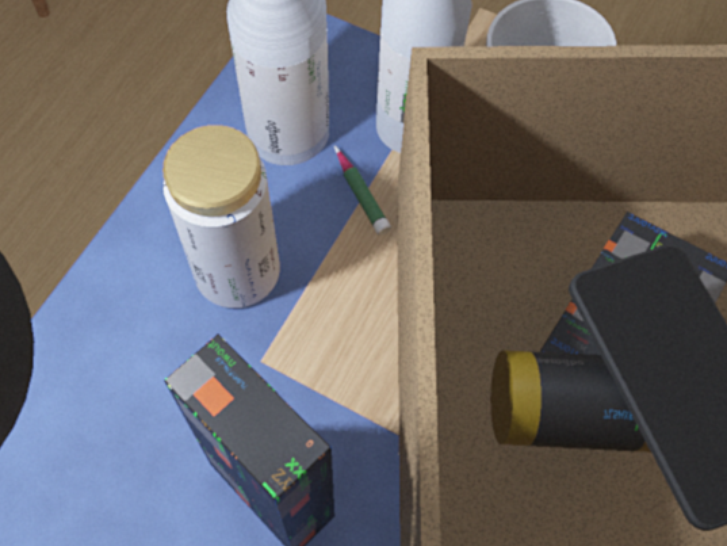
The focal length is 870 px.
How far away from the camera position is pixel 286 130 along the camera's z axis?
664 mm

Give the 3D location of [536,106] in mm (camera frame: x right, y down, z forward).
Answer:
(112, -109, 584)

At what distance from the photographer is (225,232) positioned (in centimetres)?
54.2

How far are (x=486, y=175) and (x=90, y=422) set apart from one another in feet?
1.12

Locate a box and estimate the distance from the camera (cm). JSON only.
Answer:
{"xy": [256, 442], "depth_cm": 42.5}

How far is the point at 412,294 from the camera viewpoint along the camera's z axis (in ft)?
1.64

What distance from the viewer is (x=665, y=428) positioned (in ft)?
1.57

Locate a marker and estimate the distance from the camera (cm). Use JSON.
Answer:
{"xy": [363, 195], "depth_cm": 68.0}

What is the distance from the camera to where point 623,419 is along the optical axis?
0.49 meters

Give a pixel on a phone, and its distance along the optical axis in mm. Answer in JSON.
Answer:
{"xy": [691, 388], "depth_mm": 489}

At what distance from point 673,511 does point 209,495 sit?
1.003 feet

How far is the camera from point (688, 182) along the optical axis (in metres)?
0.67

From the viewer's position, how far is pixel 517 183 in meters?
0.67

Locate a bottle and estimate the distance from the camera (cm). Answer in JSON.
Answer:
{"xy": [280, 53], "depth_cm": 58.6}

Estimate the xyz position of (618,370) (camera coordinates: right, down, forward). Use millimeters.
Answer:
(138, 53, 490)

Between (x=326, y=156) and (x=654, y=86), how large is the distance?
0.26 m

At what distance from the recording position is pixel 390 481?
595 millimetres
